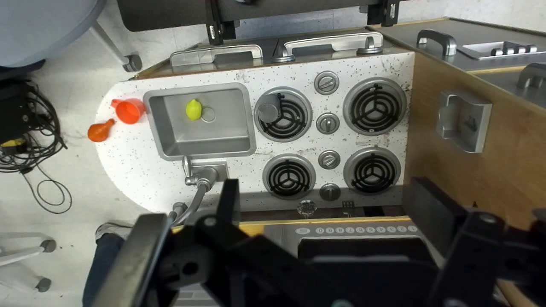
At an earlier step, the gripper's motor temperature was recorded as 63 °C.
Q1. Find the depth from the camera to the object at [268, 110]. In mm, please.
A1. approx. 626 millimetres

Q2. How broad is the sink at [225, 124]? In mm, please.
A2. approx. 245 millimetres

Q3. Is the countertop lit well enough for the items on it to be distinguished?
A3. Yes, the countertop is lit well enough for its items to be distinguished.

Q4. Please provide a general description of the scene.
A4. The photo looks down on a toy-like or compact kitchen unit with a speckled white countertop that holds a sink and four coil burners with control knobs. A yellow-green item lies in the sink, and orange and red items rest at the rounded end of the counter. Dark gripper parts occupy the lower part of the view, and black cables lie on the pale floor at the left.

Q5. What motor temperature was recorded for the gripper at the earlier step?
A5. 63 °C

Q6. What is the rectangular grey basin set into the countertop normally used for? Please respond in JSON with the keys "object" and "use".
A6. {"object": "sink", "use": "washing dishes, food or hands"}

